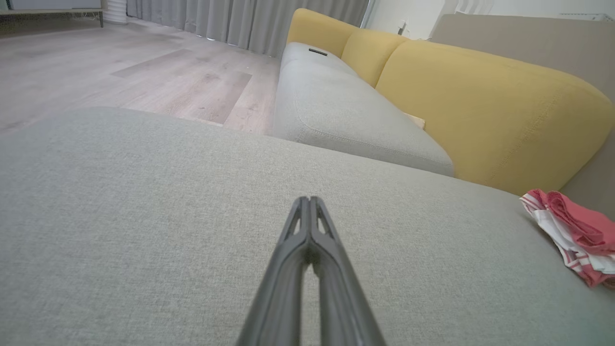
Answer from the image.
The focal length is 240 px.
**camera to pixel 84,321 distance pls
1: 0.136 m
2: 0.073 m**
1

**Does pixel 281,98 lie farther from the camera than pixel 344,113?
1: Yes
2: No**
1

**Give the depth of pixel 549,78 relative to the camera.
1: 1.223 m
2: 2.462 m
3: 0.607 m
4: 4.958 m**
3

